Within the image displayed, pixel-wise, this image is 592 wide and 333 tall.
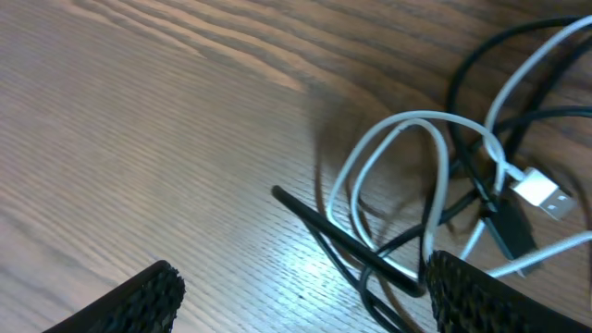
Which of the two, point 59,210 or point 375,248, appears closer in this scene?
point 375,248

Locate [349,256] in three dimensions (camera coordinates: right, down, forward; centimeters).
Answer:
(3.0, 5.3, 17.9)

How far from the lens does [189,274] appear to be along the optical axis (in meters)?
0.21

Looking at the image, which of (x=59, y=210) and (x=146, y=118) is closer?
(x=146, y=118)

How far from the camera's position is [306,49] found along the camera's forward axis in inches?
6.96

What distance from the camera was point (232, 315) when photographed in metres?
0.21

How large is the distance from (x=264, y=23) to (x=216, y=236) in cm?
14.2

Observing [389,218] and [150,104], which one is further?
[150,104]

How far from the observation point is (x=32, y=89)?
9.79 inches

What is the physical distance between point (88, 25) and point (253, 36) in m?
0.14

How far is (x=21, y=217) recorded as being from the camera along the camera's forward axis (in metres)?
0.27

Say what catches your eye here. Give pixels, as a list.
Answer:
- tangled cables (481, 176)

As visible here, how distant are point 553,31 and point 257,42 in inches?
6.04

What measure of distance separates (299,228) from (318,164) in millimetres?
42

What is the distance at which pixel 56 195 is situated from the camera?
0.822 feet

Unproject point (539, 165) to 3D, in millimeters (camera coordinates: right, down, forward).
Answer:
(119, -1, 147)

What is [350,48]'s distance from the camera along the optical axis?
0.555ft

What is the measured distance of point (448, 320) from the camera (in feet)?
0.27
